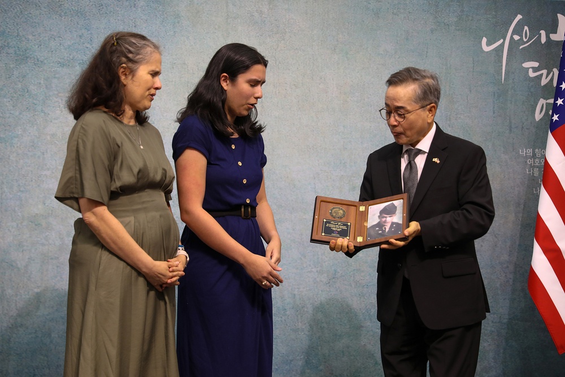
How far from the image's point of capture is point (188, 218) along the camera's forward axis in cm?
206

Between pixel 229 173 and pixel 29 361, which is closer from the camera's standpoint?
pixel 229 173

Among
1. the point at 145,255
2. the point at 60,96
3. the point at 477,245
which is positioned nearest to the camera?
the point at 145,255

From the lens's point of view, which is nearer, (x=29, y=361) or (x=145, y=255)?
(x=145, y=255)

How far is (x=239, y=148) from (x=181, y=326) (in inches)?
28.3

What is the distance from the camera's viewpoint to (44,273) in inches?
120

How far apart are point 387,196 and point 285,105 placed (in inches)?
49.4

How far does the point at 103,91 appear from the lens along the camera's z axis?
6.17 ft

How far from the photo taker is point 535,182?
3.62m

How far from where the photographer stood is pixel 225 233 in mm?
2062

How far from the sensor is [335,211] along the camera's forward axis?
87.8 inches

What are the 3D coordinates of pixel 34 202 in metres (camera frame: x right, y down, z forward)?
(-1.32, 0.07, 3.04)

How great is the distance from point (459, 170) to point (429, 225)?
0.84 feet

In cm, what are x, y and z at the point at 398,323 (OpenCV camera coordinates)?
(46, 53, 226)

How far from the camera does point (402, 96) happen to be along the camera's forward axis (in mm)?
2205

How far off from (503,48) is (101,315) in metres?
2.91

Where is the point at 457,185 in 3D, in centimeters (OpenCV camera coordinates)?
(67, -1, 219)

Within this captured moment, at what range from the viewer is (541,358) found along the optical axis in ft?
12.0

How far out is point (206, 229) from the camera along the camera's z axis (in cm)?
204

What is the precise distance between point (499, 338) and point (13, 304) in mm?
2898

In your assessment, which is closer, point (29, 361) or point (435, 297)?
point (435, 297)

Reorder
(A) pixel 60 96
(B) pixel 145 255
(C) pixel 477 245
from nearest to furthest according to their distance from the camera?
(B) pixel 145 255 < (A) pixel 60 96 < (C) pixel 477 245

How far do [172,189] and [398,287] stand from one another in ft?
3.10
